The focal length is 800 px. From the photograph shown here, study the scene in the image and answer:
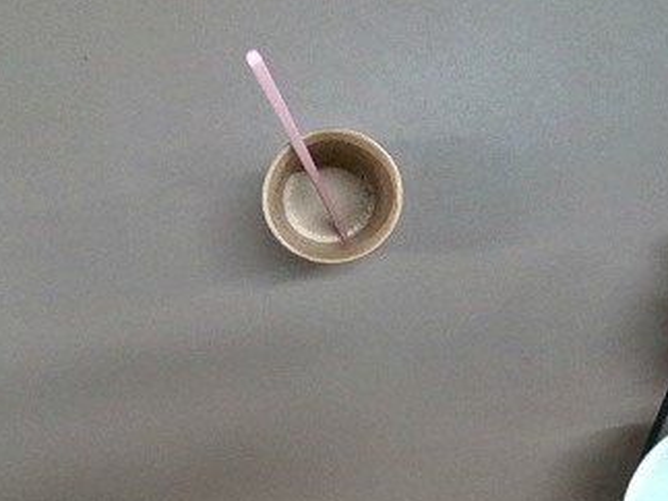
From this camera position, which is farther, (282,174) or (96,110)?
(96,110)

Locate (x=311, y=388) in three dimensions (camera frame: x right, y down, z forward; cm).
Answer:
(-1.7, 10.6, 60.8)

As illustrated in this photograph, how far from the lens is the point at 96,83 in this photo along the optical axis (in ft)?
1.945

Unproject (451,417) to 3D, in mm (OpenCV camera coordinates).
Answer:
(91, 129, 609)

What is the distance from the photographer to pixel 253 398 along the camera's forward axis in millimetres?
608

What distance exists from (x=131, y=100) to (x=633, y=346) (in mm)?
416

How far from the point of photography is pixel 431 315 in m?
0.604

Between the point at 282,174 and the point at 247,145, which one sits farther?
the point at 247,145

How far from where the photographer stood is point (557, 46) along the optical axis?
23.30 inches

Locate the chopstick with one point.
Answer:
[280,106]

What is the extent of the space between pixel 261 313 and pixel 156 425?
0.121 meters

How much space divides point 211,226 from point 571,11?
0.300 m

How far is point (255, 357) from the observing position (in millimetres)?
606

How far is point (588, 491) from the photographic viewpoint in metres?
0.613

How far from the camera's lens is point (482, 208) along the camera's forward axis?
23.58 inches

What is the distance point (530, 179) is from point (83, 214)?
1.083 ft

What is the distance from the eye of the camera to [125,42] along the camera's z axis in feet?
1.939
